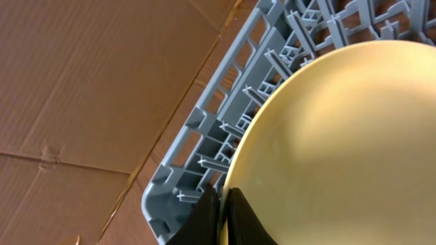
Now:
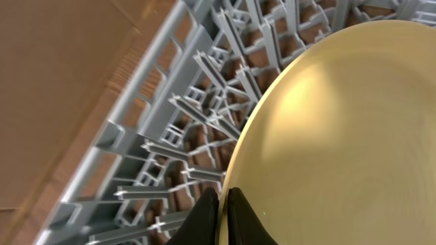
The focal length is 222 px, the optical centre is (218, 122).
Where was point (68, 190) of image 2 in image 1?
[167, 157]
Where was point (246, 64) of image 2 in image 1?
[313, 59]
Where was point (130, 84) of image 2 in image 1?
[213, 78]
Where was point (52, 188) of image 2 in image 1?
[152, 161]
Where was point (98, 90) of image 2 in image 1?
[187, 86]
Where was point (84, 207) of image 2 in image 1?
[175, 172]
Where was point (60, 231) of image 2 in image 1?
[160, 186]
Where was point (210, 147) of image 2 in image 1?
hidden
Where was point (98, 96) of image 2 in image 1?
[187, 91]
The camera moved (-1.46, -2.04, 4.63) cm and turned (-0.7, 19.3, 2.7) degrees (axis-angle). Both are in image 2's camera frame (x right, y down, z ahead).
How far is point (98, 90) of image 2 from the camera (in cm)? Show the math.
Match in image 1: (187, 86)
Lens distortion: small
Without the rotation = (187, 86) rotated by (0.7, -19.3, -2.7) degrees = (101, 82)
Disparity in y = 82 - 90 = -8 px, too small to triangulate
Depth by eye ≈ 40.8 cm
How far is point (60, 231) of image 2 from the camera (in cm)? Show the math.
Match in image 1: (160, 186)
Lens distortion: small
Without the rotation = (160, 186) rotated by (0.7, -19.3, -2.7) degrees = (73, 198)
Disparity in y = 198 - 231 = -33 px
Pixels from centre = 198 - 122 = 76 px
Depth = (focal length · move down - pixels from centre · move ahead) / disparity = (222 · (-2.04) - 76 · 4.63) / (-33) = (-452.88 - 351.88) / (-33) = -804.76 / (-33) = 24.4 cm
